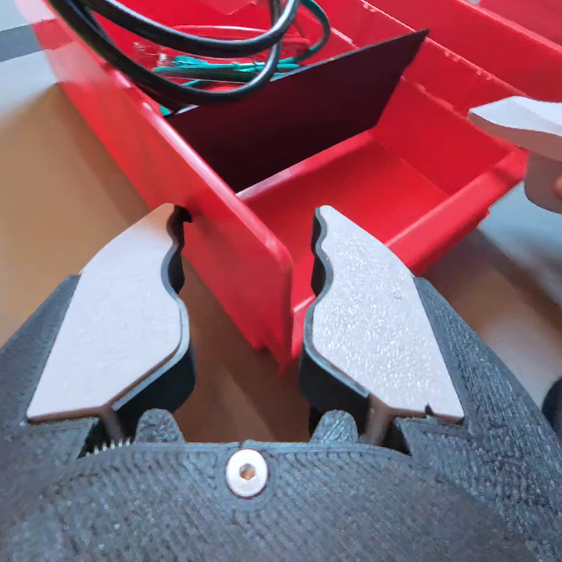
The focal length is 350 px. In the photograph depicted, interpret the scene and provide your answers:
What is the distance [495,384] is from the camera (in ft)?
0.242

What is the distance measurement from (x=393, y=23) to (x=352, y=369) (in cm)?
24.7

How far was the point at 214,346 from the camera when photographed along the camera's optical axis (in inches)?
6.98

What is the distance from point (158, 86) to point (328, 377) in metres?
0.105

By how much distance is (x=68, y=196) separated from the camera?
0.652ft

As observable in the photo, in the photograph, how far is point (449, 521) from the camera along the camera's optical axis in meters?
0.052

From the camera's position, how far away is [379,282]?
0.093 m

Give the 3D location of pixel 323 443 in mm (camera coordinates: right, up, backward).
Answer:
(6, -25, -62)

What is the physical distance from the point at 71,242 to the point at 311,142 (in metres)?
0.156

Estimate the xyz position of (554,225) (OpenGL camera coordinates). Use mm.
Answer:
(197, 44, -272)

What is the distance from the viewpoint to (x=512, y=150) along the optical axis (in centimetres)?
20.9

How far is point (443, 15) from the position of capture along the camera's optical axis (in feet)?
0.664

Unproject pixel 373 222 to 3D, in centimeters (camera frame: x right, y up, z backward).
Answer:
(5.9, 4.1, -23.3)

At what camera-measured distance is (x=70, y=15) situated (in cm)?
9.0

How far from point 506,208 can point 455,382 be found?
0.250 metres

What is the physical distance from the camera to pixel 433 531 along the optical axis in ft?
0.169

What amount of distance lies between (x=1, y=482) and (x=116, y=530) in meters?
0.021
